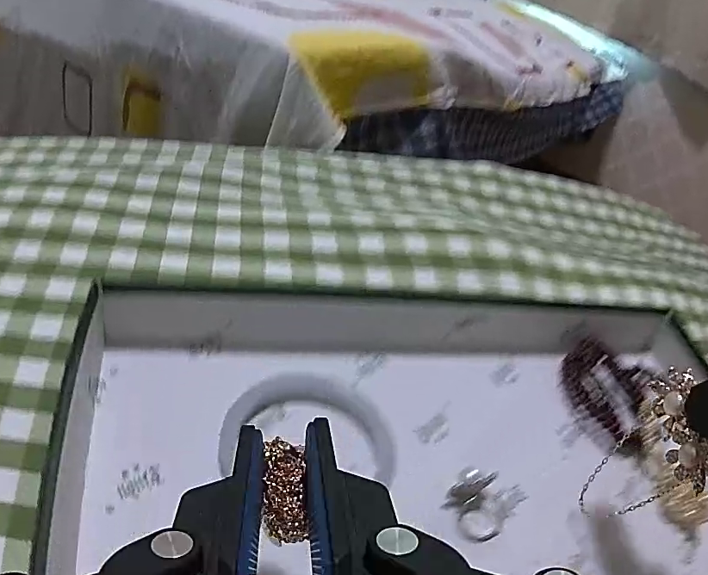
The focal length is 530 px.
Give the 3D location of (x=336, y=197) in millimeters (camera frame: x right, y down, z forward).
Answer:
(-12, -67, 391)

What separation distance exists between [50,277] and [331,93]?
13.28 inches

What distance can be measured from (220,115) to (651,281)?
43.4cm

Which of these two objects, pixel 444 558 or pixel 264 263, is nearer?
pixel 444 558

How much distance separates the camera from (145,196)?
323mm

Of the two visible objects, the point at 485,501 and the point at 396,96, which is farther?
the point at 396,96

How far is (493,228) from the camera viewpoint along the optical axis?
378 millimetres

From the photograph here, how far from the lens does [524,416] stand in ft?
0.810

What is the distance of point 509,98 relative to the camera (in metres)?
0.845

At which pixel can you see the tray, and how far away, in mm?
[81, 388], 177 mm

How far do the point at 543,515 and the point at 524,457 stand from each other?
30mm

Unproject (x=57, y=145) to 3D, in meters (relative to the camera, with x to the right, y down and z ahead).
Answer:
(-0.255, -0.129, 0.398)

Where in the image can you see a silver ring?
[481, 516]

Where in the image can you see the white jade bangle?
[378, 431]

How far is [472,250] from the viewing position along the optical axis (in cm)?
33.6

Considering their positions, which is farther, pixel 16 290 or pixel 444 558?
pixel 16 290

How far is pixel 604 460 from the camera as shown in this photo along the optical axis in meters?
0.235

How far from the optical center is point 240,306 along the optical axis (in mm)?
225

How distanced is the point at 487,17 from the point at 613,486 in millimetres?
1170

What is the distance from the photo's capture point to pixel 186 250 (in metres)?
0.289
